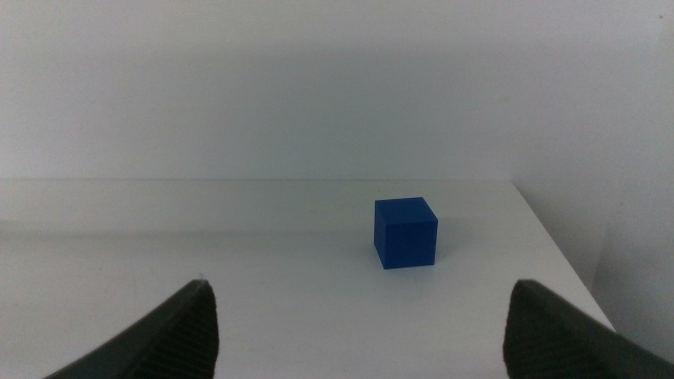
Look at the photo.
The width across the blue cube at (405, 220) works out to 6 cm.
